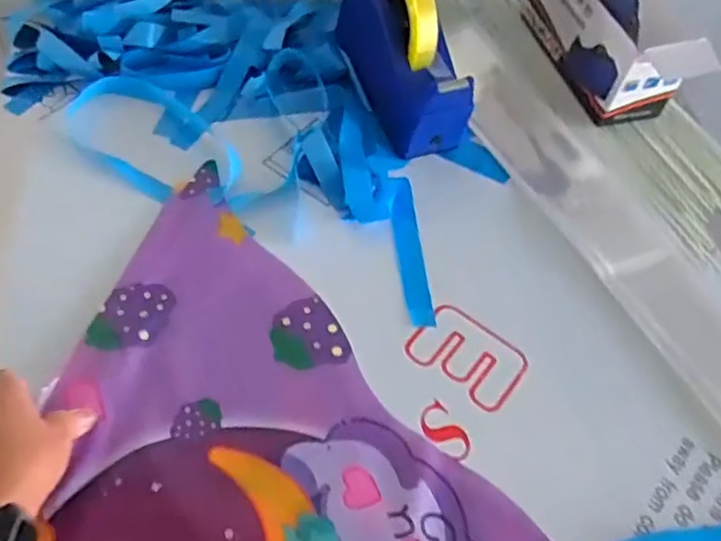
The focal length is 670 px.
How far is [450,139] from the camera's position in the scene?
698mm

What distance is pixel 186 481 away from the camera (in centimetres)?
49.7

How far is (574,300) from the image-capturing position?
626 millimetres

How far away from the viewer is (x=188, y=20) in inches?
29.66

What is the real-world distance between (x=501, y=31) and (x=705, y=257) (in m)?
0.362

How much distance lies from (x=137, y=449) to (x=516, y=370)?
31.8cm

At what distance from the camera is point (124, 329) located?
1.827 ft

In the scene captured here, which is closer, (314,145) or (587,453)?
(587,453)

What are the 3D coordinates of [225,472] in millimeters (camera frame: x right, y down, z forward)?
(-104, 154, 505)

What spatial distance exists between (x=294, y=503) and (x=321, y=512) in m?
0.021

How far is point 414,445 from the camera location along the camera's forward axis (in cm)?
54.1

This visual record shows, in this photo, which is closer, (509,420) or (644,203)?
(509,420)

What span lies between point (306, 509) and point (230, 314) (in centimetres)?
18.0

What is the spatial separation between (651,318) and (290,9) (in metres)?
0.512

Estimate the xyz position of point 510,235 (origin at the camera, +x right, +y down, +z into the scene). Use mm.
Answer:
(138, -33, 657)

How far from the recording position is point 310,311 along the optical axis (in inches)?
23.63

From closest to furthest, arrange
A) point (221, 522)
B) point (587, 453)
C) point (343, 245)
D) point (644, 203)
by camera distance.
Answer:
point (221, 522)
point (587, 453)
point (343, 245)
point (644, 203)

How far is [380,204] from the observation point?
652mm

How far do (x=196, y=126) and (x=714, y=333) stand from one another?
539mm

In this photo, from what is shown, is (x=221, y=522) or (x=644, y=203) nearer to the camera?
(x=221, y=522)

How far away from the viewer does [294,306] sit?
602mm

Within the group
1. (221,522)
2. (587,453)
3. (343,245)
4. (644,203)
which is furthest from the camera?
(644,203)

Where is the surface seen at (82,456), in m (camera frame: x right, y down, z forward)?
(-0.212, 0.142, 0.489)
